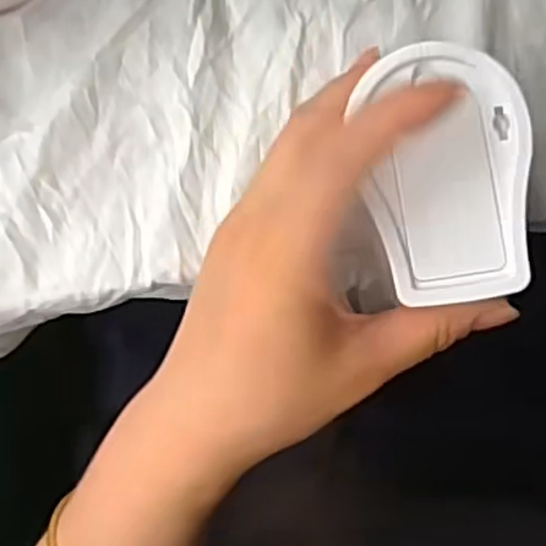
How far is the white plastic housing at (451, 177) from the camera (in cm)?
26.9
